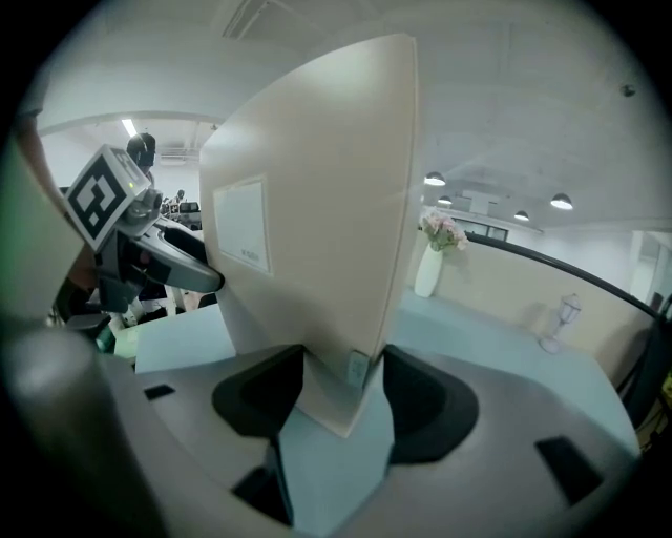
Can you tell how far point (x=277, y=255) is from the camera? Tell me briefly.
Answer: Maybe 0.099 m.
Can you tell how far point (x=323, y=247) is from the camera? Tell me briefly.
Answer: Maybe 0.079 m.
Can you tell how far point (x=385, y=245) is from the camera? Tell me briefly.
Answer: Maybe 0.063 m.
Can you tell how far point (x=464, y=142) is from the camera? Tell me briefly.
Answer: Maybe 2.484 m.
